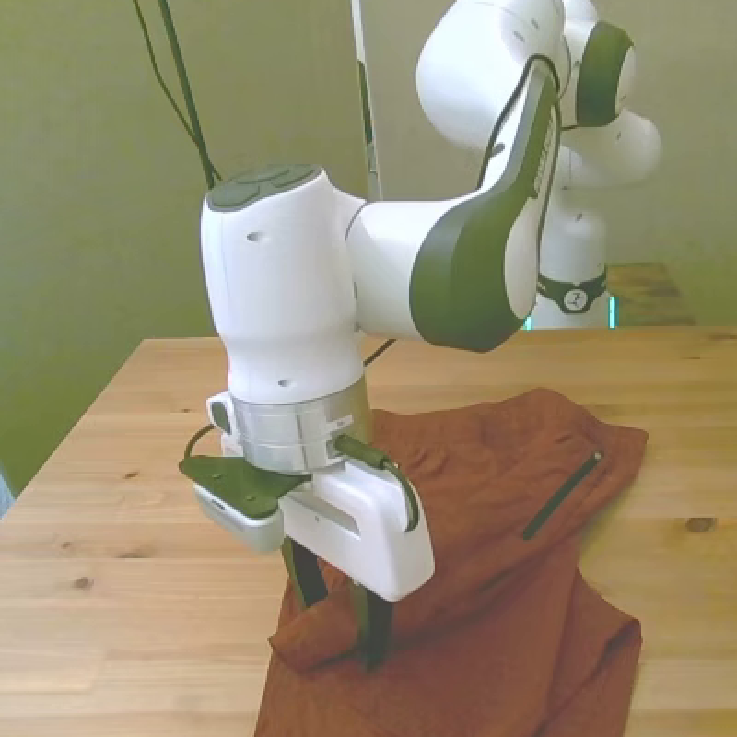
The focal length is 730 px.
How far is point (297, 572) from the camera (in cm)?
55.8
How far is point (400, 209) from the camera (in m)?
0.478
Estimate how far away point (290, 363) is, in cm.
43.0
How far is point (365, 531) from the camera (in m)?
0.438
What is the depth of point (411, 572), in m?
0.447
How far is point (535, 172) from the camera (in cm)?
50.9
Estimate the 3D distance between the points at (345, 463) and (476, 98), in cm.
30.2
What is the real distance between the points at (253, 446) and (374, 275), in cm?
13.2
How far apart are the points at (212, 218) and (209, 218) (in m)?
0.004
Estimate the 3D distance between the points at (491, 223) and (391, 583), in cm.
22.6
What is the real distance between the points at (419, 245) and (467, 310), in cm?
5.1
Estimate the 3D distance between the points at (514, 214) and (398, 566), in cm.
23.1
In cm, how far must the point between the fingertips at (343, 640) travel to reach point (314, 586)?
4.7
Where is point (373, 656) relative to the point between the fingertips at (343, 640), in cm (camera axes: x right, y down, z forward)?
2.7, -0.2, -3.8
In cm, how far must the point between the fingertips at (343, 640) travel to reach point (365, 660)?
4.9
